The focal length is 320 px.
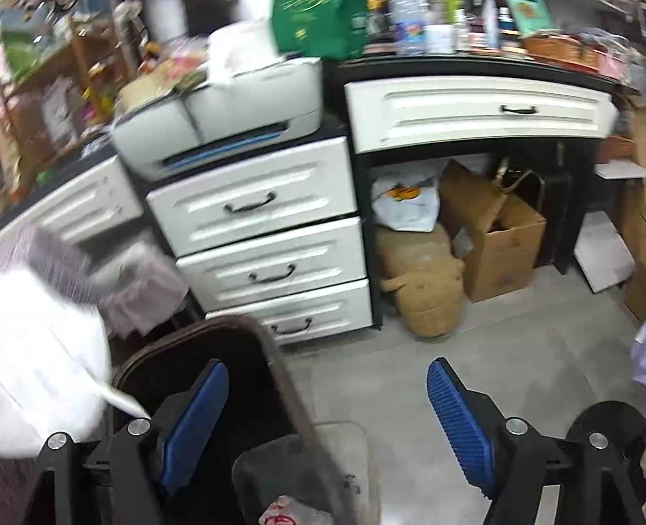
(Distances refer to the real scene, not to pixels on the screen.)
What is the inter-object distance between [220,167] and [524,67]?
700 mm

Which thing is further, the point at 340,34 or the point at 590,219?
the point at 590,219

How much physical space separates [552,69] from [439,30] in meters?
0.293

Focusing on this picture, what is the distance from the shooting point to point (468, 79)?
52.0 centimetres

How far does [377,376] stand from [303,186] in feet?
1.774

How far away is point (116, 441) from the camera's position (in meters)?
0.062

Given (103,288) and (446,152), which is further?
(446,152)

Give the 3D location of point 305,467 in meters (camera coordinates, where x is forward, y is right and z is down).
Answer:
(0.427, -0.030, 0.327)

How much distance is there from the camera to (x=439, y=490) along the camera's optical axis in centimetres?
54.1

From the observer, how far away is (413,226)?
0.865 m

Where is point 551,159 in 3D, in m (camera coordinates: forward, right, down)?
(0.850, 0.794, -0.379)

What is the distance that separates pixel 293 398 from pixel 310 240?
476mm

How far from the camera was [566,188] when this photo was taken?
78.0 centimetres

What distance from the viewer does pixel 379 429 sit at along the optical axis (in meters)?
0.702

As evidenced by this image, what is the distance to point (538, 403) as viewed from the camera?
2.060 feet

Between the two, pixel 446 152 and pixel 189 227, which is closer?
pixel 189 227

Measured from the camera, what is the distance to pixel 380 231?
2.968 feet

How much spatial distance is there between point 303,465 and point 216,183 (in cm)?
54.7

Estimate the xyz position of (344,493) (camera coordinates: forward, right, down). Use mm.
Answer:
(178, 14, 162)

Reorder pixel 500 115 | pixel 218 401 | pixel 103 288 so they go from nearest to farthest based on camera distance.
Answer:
pixel 218 401 → pixel 500 115 → pixel 103 288

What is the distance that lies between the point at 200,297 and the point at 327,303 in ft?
1.070

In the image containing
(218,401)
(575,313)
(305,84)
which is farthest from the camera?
(575,313)

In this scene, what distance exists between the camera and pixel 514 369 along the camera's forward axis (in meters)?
0.730
